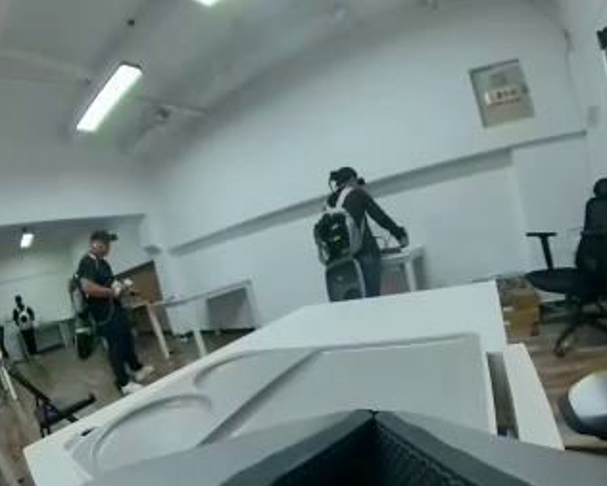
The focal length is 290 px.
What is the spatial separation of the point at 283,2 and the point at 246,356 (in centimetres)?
311.4

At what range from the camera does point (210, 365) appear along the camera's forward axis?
0.270 meters

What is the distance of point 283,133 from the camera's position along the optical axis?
10.026ft

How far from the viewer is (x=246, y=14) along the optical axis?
7.944 feet

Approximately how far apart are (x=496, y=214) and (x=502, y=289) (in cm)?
67.0

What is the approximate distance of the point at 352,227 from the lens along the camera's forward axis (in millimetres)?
2018

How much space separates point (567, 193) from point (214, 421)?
9.073ft

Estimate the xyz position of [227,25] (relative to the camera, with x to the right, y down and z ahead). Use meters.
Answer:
(-0.813, -2.090, 2.528)

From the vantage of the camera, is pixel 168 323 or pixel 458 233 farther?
pixel 168 323

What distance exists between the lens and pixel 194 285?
4246 mm

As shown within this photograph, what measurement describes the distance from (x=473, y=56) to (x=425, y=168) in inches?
42.83

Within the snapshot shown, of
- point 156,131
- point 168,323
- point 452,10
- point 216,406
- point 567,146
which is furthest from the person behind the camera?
point 168,323

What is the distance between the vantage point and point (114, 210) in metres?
3.885

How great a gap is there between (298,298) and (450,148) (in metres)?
2.250

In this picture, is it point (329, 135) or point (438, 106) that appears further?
point (329, 135)

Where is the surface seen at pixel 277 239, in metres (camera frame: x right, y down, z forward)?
(-0.296, -0.045, 3.358)

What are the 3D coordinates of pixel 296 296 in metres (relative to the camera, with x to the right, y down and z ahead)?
(-0.086, 0.617, 3.338)

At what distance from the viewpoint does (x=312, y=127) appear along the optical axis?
2878 millimetres

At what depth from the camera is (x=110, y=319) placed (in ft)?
8.646

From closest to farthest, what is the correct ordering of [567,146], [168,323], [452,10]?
[567,146]
[452,10]
[168,323]

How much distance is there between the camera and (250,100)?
3221 millimetres

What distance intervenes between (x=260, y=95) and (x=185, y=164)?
4.741 ft
